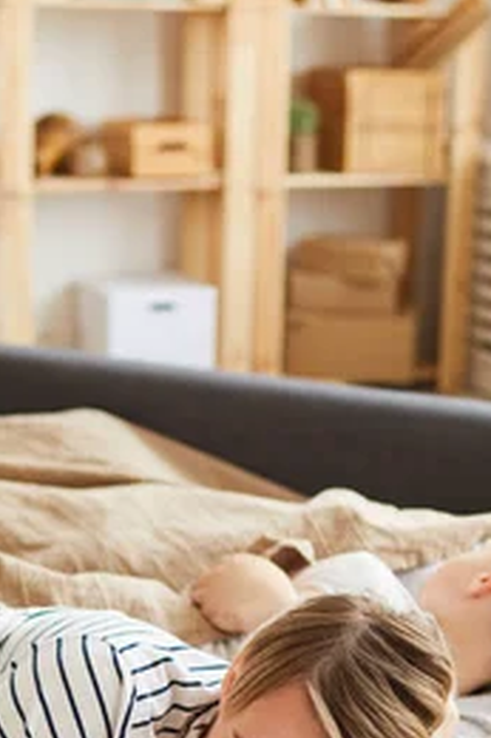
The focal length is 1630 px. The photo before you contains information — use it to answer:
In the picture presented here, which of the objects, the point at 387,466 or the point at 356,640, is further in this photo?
the point at 387,466

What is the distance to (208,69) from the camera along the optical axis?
4.82 metres

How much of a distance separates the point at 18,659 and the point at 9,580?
542mm

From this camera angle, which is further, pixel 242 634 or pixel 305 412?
pixel 305 412

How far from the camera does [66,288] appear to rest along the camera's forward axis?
4.98 m

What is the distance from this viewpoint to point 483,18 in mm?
4930

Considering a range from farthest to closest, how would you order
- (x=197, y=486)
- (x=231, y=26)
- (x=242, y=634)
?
(x=231, y=26) > (x=197, y=486) > (x=242, y=634)

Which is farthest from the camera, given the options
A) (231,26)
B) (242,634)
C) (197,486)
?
(231,26)

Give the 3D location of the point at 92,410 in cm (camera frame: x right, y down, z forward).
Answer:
(-23, 6, 250)

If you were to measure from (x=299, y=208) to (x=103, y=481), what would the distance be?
315 centimetres

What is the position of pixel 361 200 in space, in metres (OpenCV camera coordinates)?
(0.38, -0.55, 5.40)

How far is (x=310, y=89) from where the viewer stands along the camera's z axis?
518 centimetres

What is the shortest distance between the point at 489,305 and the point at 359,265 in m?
0.49

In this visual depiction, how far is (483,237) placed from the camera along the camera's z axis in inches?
207

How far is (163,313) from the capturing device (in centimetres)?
468

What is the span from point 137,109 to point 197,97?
0.65 ft

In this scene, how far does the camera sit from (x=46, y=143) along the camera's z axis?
4591mm

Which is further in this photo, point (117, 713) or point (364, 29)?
point (364, 29)

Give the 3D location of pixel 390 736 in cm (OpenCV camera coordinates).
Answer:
(10, 26, 116)

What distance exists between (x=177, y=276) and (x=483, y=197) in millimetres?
1029

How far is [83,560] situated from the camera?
6.61 ft

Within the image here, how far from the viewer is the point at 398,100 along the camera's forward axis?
4.99 metres

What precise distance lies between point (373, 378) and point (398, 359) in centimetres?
10
